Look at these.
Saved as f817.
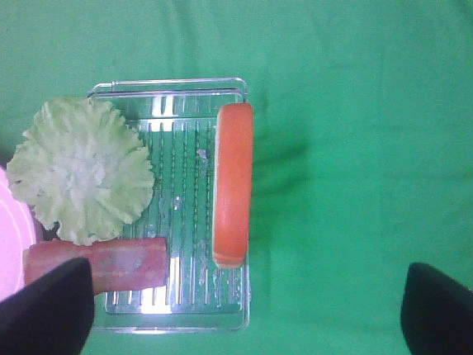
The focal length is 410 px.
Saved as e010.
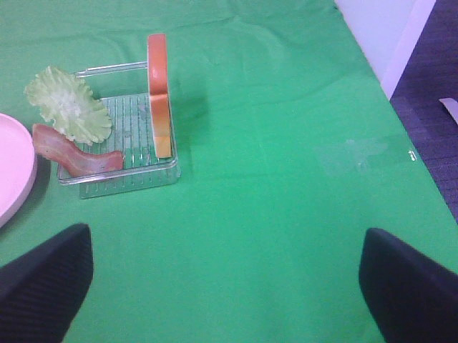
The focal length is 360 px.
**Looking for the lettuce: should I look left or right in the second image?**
left

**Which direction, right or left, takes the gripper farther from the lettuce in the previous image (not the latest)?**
right

